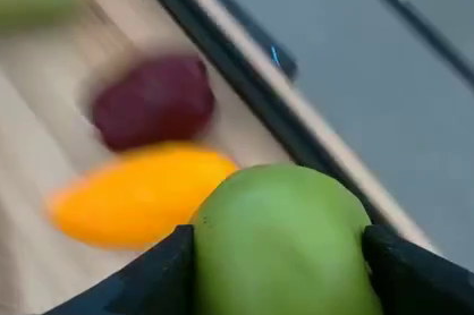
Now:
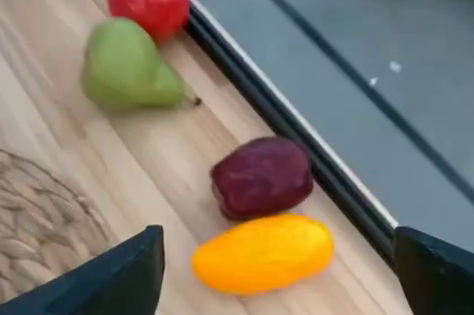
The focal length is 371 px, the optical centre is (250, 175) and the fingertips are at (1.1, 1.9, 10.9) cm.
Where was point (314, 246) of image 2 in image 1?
[202, 183]
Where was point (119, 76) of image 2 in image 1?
out of view
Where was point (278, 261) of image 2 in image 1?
[152, 206]
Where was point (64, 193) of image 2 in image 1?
out of view
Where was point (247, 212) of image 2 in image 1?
[131, 145]
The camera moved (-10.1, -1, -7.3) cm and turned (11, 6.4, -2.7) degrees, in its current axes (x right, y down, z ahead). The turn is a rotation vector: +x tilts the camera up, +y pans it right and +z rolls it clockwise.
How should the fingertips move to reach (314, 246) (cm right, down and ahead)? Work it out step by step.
Match in image 1: (202, 183)
Lens distortion: small
Without the rotation = (202, 183) rotated by (-11, -6.4, 2.7) degrees = (155, 253)
Shift in x = 155 - 314 = -159 px
Pixels from centre = 155 - 250 = -95 px
Depth = (focal length * move right - pixels from centre * move ahead) / shift = (371 * (-10.1) - (-95) * (-7.3)) / (-159) = (-3747.1 - 693.5) / (-159) = -4440.6 / (-159) = 27.9 cm
Right of the camera = (x - centre x) * depth / focal length = (314 - 250) * 27.9 / 371 = 4.8 cm
Down from the camera = (y - centre y) * depth / focal length = (246 - 175) * 27.9 / 371 = 5.3 cm
From the fingertips = (right, down, depth) - fingertips = (4.8, 5.3, 27.9) - (1.1, 1.9, 10.9) = (3.7, 3.4, 17.0) cm
Between the fingers? no
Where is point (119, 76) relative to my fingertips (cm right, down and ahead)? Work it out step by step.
Match in image 1: out of view, so can't triangulate
Depth by eye ~ 30.8 cm
Right of the camera = (x - centre x) * depth / focal length = (119 - 250) * 30.8 / 371 = -10.9 cm
Down from the camera = (y - centre y) * depth / focal length = (76 - 175) * 30.8 / 371 = -8.2 cm
From the fingertips = (right, down, depth) - fingertips = (-10.9, -8.2, 30.8) - (1.1, 1.9, 10.9) = (-12.0, -10.1, 19.9) cm
Between the fingers? no
